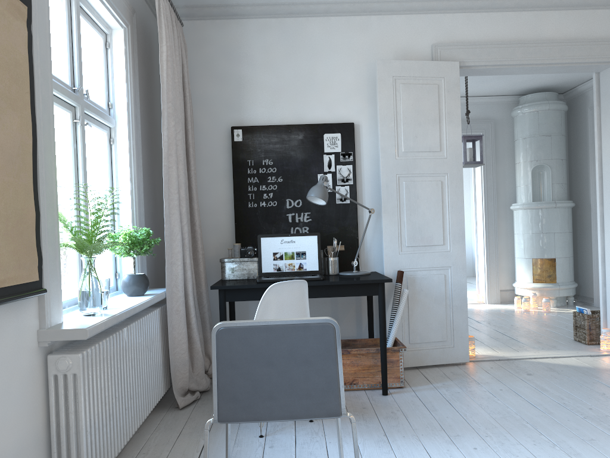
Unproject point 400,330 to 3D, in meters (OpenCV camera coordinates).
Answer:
(0.72, 0.70, 4.00)

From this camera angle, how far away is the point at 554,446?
254cm

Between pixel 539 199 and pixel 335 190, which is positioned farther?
pixel 539 199

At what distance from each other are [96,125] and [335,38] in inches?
80.5

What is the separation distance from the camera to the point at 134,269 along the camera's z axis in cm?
303

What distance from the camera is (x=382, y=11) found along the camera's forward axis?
4.10 metres

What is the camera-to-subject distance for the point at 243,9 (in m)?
4.02

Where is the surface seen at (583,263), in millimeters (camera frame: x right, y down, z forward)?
(3682, 332, 6984)

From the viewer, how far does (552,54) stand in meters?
4.14

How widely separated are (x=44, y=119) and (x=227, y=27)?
2385mm

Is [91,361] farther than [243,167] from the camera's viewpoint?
No

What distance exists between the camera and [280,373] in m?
1.77

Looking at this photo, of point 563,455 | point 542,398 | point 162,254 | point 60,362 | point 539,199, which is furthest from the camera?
point 539,199

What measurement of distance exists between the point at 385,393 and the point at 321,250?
1.11m

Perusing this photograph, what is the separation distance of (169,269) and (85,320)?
3.61 feet

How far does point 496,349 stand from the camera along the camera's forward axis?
15.1 feet

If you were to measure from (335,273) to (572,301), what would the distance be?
439 cm

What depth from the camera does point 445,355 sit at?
4073 millimetres

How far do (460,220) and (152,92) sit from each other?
2.50 metres

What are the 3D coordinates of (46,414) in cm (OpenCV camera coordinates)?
(-99, 67, 202)

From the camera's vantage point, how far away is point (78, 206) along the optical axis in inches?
104

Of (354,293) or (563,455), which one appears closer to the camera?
(563,455)

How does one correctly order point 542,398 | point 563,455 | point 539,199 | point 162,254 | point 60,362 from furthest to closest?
point 539,199 > point 162,254 > point 542,398 > point 563,455 > point 60,362
